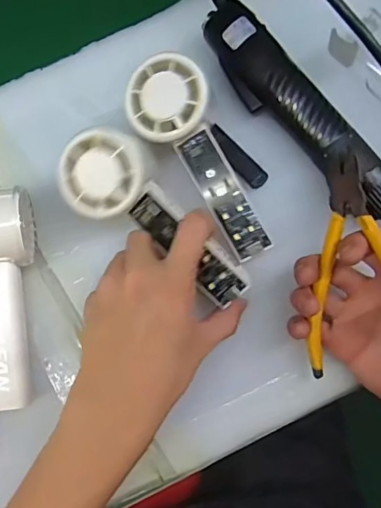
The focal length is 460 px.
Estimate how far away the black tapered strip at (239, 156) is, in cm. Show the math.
Endpoints: (210, 126), (266, 182)
Real size ≈ 6.0 cm
Size in pixels = sqrt((266 - 210)^2 + (182 - 126)^2) = 79 px
Depth = focal length * real size / size in pixels = 460 * 6.0 / 79 = 34.9 cm
